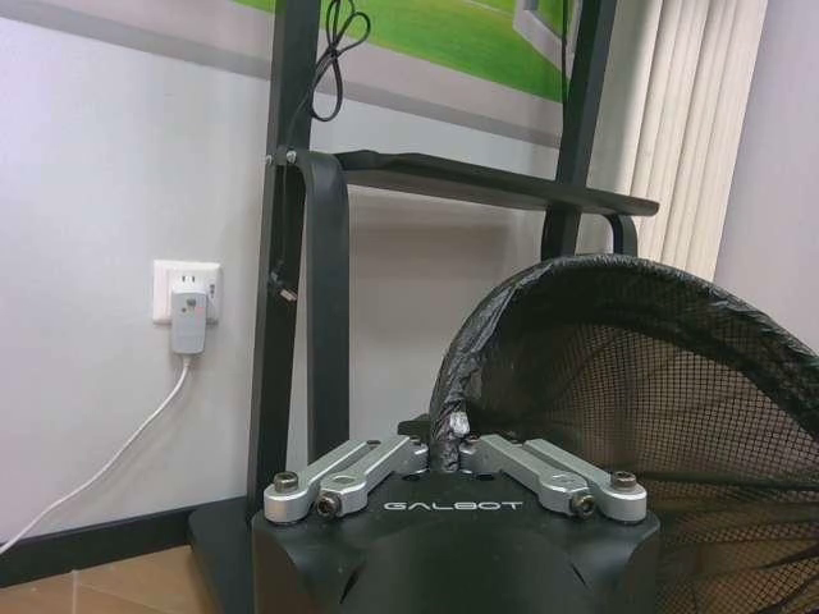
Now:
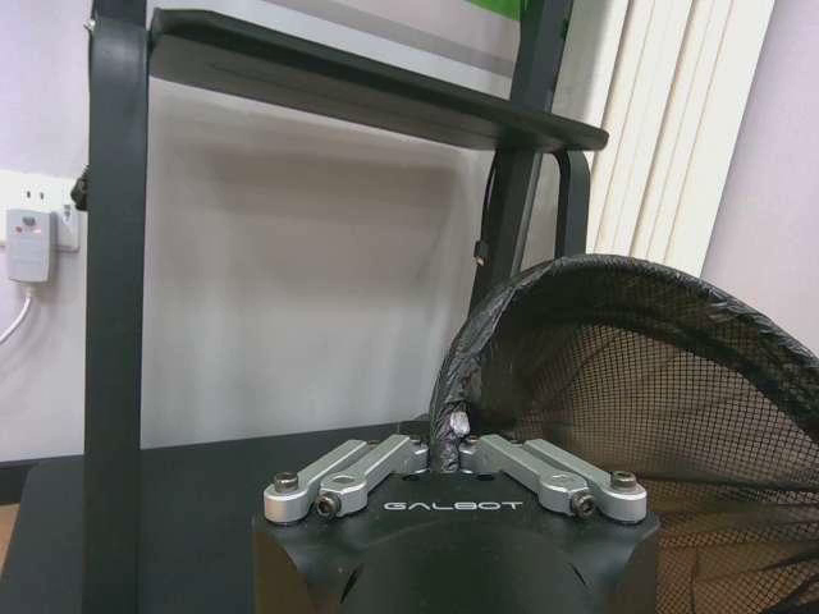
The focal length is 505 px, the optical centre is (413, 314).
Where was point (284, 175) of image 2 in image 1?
[377, 244]
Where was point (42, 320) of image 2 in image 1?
[188, 385]
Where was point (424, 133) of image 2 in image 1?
[495, 204]
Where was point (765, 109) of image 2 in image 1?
[752, 161]
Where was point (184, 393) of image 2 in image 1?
[298, 439]
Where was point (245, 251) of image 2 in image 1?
hidden
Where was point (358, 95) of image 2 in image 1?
[482, 192]
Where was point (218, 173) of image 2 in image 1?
hidden
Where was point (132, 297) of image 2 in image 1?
[342, 368]
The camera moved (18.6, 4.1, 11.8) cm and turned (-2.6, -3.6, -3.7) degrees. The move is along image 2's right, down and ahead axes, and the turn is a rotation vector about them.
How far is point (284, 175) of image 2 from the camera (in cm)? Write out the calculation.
Match in image 1: (377, 244)
Lens distortion: small
With the camera's turn undone = (377, 244) rotated by (2.6, 3.6, 3.7) degrees = (414, 220)
Shift in x = 414 - 284 = 130 px
Pixels from centre = 414 - 413 = 1 px
Depth = (focal length * move right - pixels from centre * move ahead) / shift = (505 * 18.6 - 1 * 11.8) / 130 = (9393 - 11.8) / 130 = 9381.2 / 130 = 72.2 cm
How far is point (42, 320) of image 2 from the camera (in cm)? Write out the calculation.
Match in image 1: (188, 385)
Lens distortion: small
With the camera's turn undone = (188, 385) rotated by (2.6, 3.6, 3.7) degrees = (223, 347)
Shift in x = 223 - 42 = 181 px
Pixels from centre = 223 - 413 = -190 px
Depth = (focal length * move right - pixels from centre * move ahead) / shift = (505 * 18.6 - (-190) * 11.8) / 181 = (9393 - (-2242)) / 181 = 11635 / 181 = 64.3 cm
